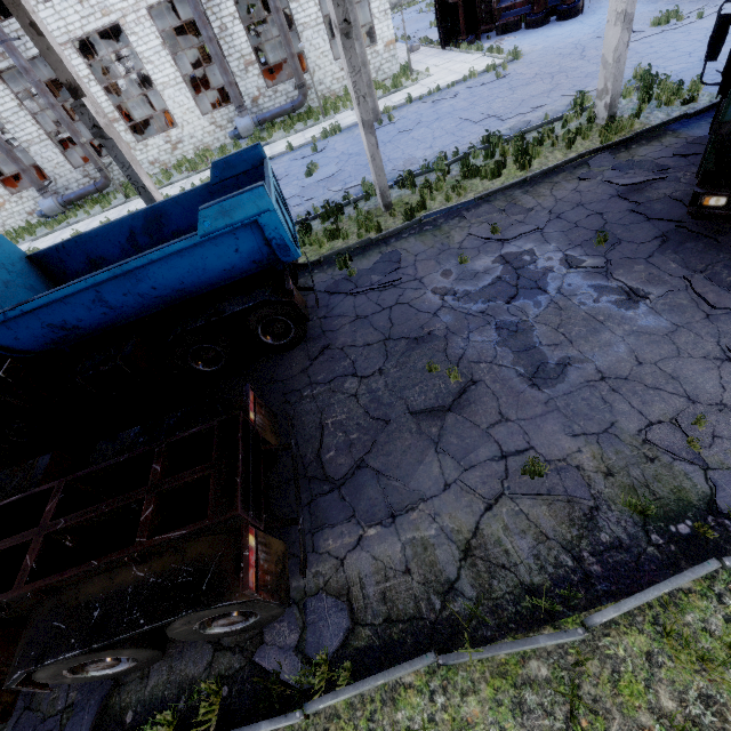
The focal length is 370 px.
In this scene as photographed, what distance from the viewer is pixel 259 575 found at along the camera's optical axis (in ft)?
12.6

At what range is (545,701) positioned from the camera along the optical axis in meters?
3.46

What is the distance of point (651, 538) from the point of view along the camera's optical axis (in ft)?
13.3

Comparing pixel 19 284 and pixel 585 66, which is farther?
pixel 585 66

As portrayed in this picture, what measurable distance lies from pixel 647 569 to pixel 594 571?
1.67 ft

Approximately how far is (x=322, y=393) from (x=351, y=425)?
3.36 ft

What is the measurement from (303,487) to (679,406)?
5.41 m

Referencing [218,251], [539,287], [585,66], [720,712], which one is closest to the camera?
[720,712]

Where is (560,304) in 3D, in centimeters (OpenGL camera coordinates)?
(357, 112, -670)

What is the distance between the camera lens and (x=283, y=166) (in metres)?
17.3

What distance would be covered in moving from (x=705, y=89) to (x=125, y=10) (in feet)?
87.4

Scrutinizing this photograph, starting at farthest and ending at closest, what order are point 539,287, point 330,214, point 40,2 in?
point 40,2
point 330,214
point 539,287

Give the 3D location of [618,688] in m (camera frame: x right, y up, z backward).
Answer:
(2.34, -2.99, -3.39)

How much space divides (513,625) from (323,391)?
14.7ft

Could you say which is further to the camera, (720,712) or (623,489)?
(623,489)

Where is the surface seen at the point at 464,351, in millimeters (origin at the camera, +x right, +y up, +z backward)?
(1786, 258, -6605)

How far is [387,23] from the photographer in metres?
22.2

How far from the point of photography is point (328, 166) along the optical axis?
15.4 m

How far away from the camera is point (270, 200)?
5.77 m

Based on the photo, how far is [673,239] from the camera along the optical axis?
693cm

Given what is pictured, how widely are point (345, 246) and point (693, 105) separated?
10.4 metres

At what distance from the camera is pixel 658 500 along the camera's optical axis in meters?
4.27

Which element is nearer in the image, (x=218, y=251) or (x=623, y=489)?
(x=623, y=489)
